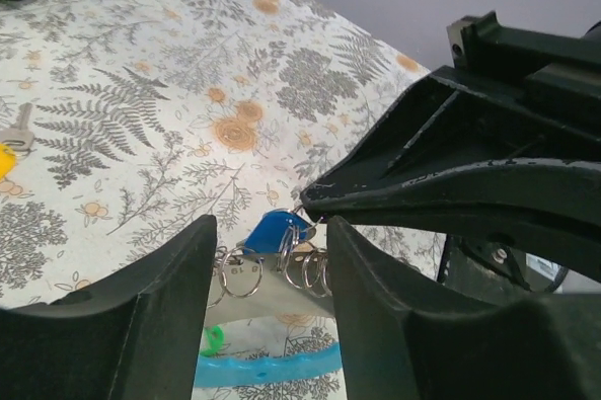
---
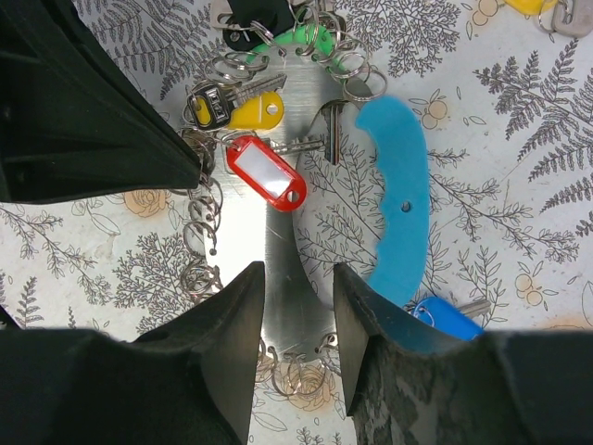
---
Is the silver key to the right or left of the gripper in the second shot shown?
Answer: Right
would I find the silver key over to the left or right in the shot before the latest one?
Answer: Left
